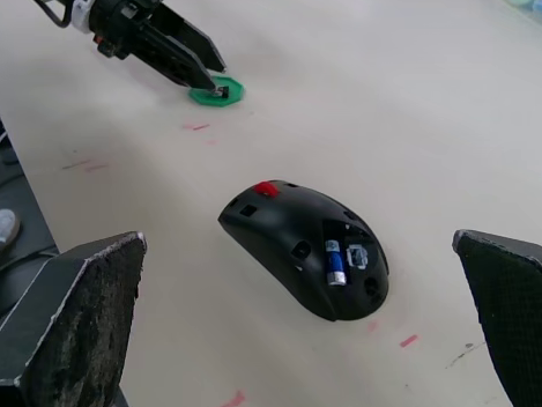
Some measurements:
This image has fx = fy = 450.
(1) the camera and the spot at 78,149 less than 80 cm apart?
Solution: Yes
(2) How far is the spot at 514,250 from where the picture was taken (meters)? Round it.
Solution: 0.08 m
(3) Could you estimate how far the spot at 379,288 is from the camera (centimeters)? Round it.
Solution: 23 cm
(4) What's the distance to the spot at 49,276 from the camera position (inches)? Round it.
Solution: 3 in
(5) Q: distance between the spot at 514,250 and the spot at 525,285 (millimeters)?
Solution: 8 mm
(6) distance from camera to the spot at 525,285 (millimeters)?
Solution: 77 mm
